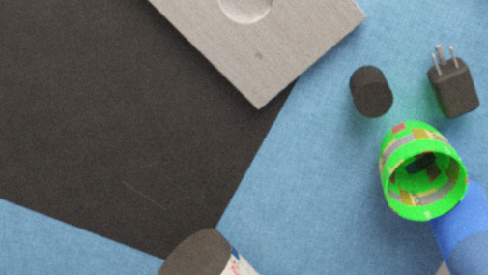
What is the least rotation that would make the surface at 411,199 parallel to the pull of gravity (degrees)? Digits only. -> 3
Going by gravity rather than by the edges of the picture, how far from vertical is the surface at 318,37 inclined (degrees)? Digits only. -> 90
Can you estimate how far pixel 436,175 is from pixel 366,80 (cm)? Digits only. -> 10.9
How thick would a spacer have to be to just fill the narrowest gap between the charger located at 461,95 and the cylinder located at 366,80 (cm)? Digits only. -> 3.0
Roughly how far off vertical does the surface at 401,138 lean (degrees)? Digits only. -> 4
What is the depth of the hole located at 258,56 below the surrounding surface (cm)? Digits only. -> 0.4
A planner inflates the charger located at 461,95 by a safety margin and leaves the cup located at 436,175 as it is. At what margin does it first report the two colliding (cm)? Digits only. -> 1.3
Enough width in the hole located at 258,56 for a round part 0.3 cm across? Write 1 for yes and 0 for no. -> 1
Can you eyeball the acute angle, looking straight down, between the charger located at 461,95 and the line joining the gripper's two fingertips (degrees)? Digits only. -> 64
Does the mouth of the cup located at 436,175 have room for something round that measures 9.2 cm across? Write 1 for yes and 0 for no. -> 0
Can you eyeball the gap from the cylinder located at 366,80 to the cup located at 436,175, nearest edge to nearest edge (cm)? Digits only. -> 2.5
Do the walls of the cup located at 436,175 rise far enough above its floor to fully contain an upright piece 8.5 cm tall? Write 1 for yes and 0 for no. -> 0
